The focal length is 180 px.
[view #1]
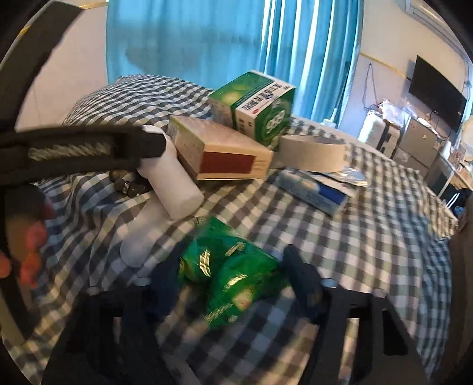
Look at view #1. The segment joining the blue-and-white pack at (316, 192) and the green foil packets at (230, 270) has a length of 114 mm.
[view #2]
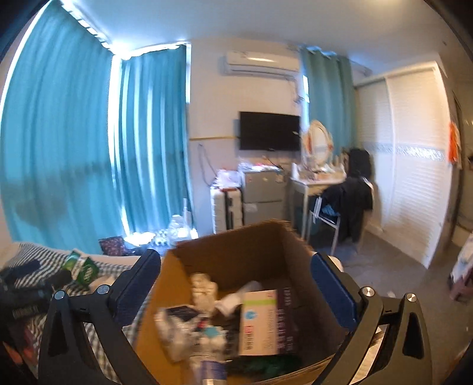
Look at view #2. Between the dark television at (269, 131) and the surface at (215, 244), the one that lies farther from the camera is the dark television at (269, 131).
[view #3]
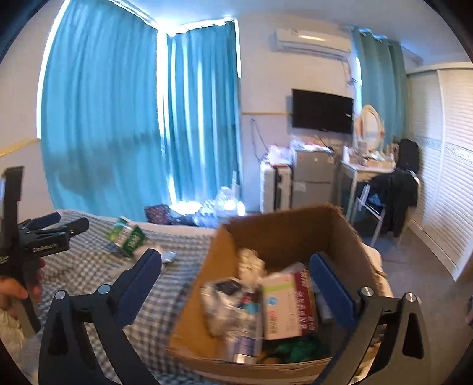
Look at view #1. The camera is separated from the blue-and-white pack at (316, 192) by 163 mm.
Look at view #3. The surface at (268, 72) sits 1619 mm from the camera.
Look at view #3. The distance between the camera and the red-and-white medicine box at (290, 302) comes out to 225 mm.
